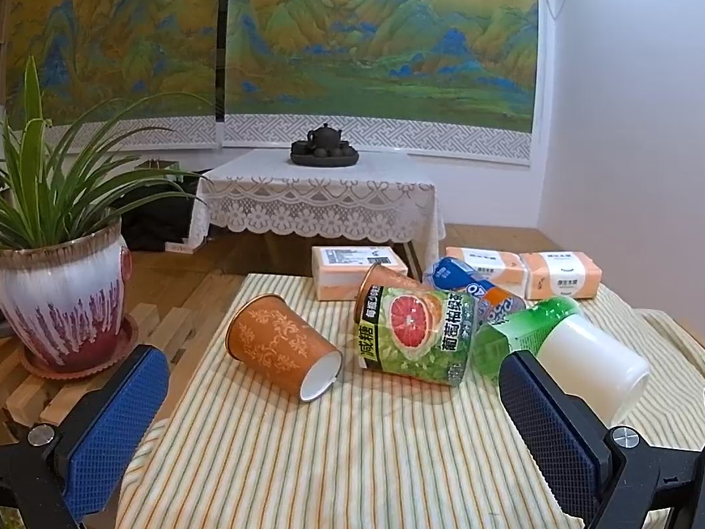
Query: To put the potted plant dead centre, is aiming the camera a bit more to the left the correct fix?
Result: yes
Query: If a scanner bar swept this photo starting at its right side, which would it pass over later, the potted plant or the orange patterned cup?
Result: the potted plant
